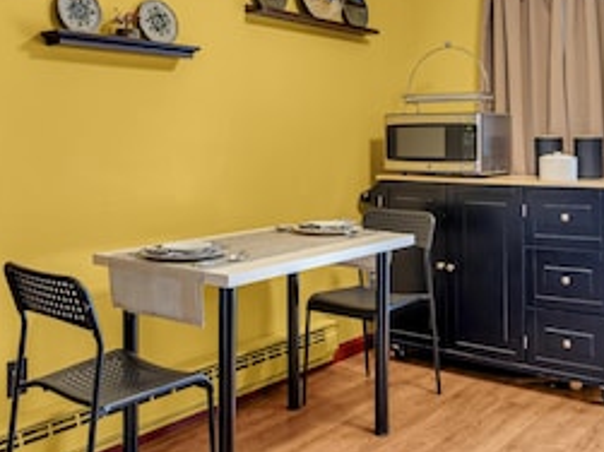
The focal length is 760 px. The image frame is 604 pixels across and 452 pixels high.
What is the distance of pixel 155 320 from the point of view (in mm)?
3006

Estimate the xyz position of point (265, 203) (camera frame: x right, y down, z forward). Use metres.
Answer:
(-0.17, -0.12, 3.53)

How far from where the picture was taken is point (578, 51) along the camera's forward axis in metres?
3.65

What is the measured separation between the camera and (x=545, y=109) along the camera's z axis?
3803 millimetres

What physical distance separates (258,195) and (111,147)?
34.5 inches

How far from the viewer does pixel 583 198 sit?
10.8 ft

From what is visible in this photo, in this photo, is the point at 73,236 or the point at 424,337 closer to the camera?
the point at 73,236

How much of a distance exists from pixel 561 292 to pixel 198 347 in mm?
1608

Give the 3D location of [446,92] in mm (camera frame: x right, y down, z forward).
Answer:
(809, -756, 4192)

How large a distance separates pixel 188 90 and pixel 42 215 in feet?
2.72

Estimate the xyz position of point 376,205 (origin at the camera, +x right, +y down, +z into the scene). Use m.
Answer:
(0.39, -0.12, 3.95)

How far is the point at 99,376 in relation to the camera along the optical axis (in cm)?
200

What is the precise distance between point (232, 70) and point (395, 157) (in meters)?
1.04

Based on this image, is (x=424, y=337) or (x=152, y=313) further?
(x=424, y=337)

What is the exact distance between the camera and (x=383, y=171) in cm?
419

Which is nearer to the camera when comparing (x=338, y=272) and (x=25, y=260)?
(x=25, y=260)

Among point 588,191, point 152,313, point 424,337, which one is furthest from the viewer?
point 424,337

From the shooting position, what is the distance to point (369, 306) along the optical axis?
329cm

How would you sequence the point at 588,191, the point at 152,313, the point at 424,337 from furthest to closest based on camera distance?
the point at 424,337
the point at 588,191
the point at 152,313

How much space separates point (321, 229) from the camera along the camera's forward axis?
10.1 ft

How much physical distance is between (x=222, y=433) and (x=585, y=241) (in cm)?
185

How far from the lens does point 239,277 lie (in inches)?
89.7

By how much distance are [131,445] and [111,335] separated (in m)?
0.44
